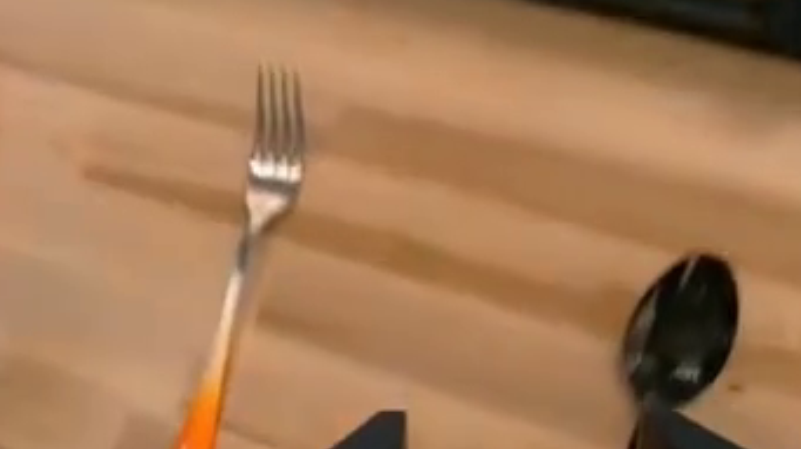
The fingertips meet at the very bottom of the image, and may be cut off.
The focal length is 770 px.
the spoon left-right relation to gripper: right
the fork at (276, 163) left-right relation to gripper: left
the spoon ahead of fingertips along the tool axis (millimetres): 200
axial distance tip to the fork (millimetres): 267
